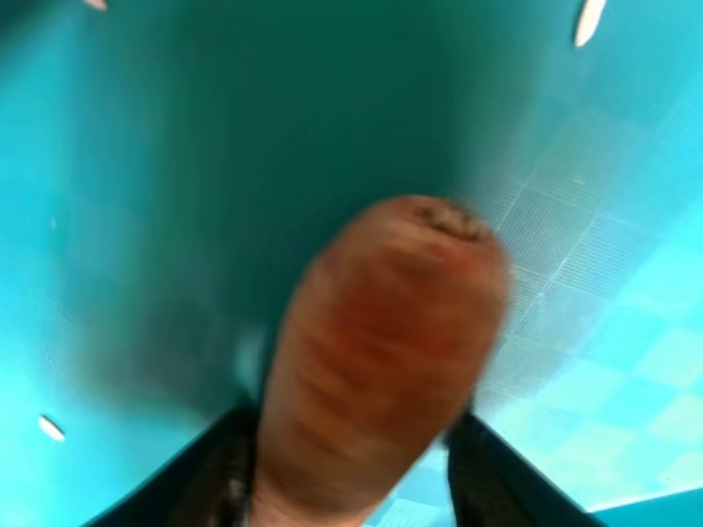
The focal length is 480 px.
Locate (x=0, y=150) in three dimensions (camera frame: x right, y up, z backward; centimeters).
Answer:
(-5.1, 1.6, -6.8)

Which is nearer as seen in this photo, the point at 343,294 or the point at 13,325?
the point at 343,294

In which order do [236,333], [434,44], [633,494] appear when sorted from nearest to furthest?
[434,44]
[236,333]
[633,494]

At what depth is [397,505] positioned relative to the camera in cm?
10.9

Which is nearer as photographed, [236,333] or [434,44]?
[434,44]

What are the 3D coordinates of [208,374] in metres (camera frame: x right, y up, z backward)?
(-0.027, -0.021, -0.089)

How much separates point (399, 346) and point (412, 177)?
0.080ft

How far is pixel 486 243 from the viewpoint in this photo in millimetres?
63

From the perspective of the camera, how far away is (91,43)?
6.1 centimetres

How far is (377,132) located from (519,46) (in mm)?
21

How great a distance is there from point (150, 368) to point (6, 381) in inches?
1.15

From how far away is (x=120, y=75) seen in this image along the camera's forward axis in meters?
0.063

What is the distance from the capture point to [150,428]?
9.6cm

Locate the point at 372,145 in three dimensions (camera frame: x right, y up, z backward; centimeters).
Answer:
(0.3, 1.7, -6.7)

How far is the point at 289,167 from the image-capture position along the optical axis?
69 mm

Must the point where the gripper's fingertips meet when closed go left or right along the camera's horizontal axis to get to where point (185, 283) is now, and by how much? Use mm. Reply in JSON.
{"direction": "left", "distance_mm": 27}

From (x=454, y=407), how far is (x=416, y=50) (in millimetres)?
50

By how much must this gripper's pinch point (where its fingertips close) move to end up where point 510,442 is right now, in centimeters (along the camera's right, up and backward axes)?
(3.3, -0.3, -0.2)

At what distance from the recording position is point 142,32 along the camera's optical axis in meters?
0.061

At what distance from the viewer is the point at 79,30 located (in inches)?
2.39

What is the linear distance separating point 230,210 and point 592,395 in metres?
0.075

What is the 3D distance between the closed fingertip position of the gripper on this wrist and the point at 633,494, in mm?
67

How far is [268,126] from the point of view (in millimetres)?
66

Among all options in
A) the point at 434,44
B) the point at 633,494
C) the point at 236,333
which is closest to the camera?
the point at 434,44
